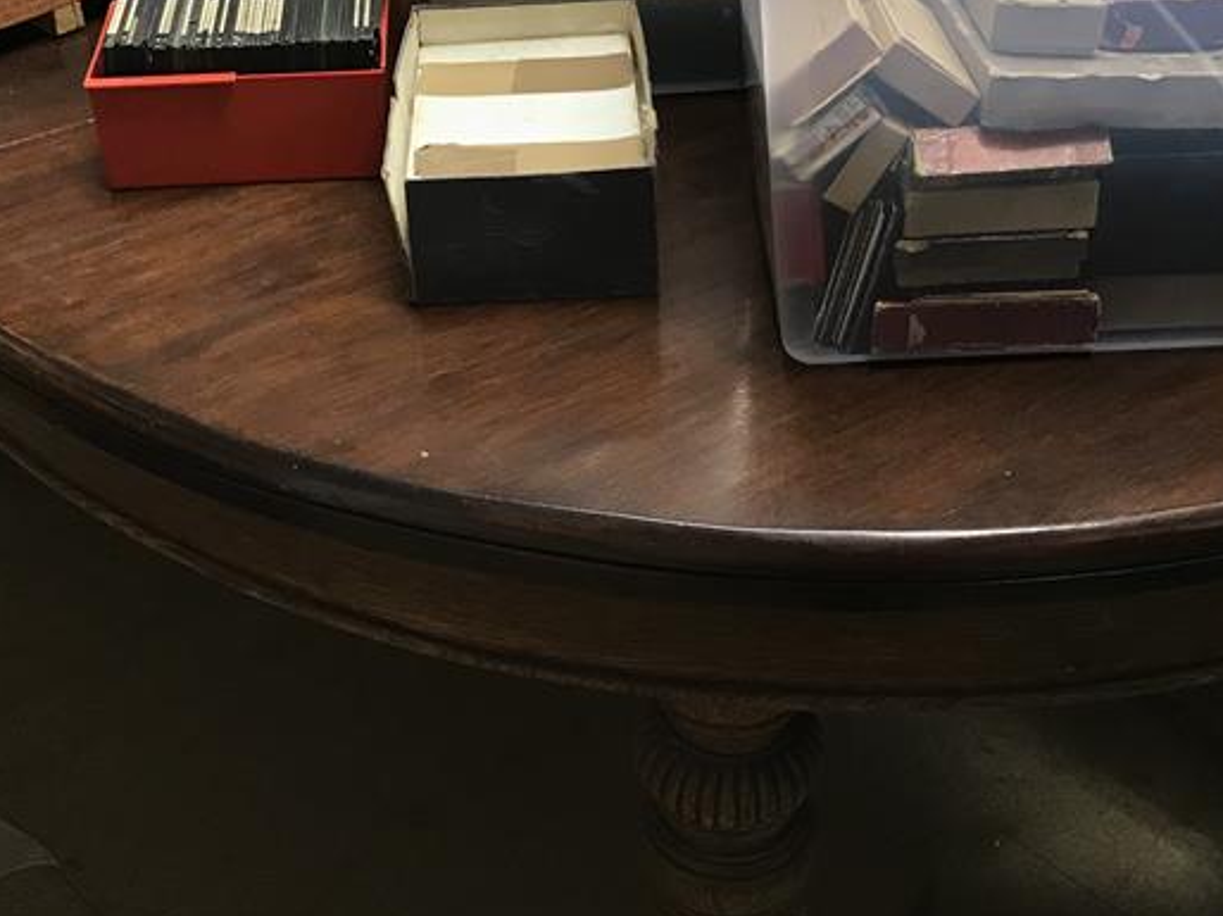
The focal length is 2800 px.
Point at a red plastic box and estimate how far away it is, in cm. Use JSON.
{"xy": [248, 103], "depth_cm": 158.8}
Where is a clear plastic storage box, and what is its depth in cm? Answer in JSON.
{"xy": [1164, 5], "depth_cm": 138.4}
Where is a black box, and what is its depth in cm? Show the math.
Position in the image: (536, 174)
Opposite edges: (519, 8), (531, 298)
Span in the image = √((531 - 519)² + (298 - 8)²) = 290 px
True span ≈ 15.5 cm
Distance = focal length · true span / span in the image = 2800 · 15.5 / 290 = 149.7 cm
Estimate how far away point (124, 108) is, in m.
1.58
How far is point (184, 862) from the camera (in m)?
2.20
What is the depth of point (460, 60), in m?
1.60
